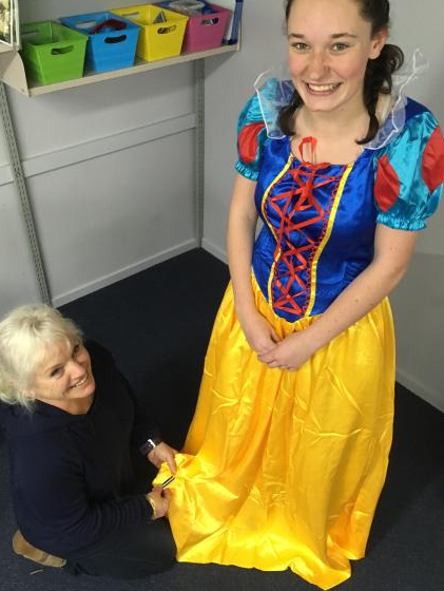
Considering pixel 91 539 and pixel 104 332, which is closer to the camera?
pixel 91 539

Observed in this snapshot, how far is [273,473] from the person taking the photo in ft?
5.52

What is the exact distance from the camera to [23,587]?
173 cm

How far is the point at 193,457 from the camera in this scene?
1760 mm

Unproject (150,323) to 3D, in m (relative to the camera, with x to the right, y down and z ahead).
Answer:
(-0.33, 0.13, 2.68)

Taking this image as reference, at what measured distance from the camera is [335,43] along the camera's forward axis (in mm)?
1055

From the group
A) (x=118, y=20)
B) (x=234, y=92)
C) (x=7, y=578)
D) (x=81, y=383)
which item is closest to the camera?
(x=81, y=383)

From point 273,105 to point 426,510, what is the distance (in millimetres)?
1463

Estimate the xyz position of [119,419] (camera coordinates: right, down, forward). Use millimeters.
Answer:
(-291, 353, 1636)

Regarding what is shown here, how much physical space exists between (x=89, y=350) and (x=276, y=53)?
1394mm

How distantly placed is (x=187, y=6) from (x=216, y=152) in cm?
68

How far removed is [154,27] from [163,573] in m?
1.85

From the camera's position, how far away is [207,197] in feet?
9.82

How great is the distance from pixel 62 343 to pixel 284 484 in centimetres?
80

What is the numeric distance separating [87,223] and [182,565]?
154 cm

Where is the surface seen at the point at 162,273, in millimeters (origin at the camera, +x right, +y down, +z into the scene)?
(-307, -112, 2992)

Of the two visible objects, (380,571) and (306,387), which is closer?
(306,387)

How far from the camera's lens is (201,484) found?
5.67ft

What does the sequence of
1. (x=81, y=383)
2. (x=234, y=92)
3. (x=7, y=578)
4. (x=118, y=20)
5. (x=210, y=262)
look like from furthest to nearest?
1. (x=210, y=262)
2. (x=234, y=92)
3. (x=118, y=20)
4. (x=7, y=578)
5. (x=81, y=383)

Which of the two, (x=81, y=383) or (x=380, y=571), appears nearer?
(x=81, y=383)

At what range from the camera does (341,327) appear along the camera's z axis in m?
1.30

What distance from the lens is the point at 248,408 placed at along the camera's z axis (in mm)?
1559

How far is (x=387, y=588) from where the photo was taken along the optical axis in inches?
69.1
